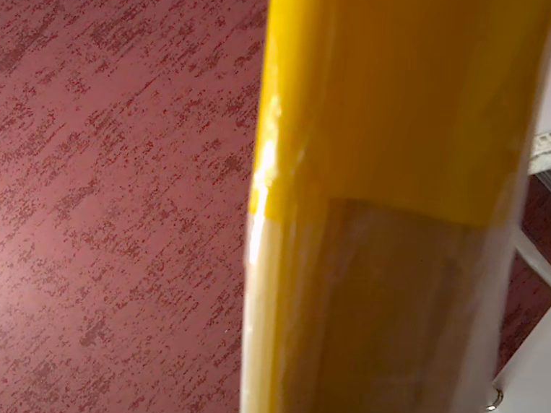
Query: How far away from the viewer does the point at (240,66) sit? (in millimeters) Number only.
Result: 692
Query: depth of the point at (93,372)
(in millimeters) Number only.
Result: 629
Query: What's the camera depth reading for the point at (214,113)? (in millimeters) Number only.
Result: 680
Query: Estimate depth: the point at (123,171). (in millimeters) Number only.
Result: 656
Query: Range to the point at (514,392)? (in millimeters) Number only.
Result: 568
Query: Please report the distance between the lens and the point at (524,313). (in millimeters) Number only.
Result: 714
Query: Quick one: depth of the point at (195,204)? (in millimeters) Number only.
Result: 665
